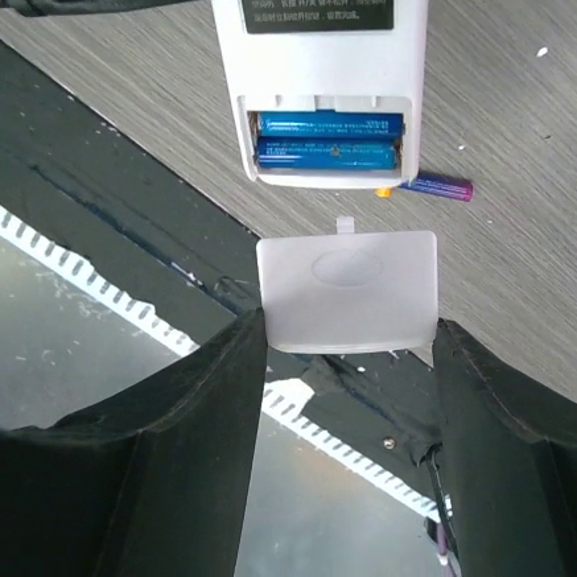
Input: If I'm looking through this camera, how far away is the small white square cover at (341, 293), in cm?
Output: 14.2
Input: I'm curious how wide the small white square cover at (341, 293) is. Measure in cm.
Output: 4.8
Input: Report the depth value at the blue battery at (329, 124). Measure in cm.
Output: 15.0
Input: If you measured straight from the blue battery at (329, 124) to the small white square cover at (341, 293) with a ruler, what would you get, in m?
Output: 0.049
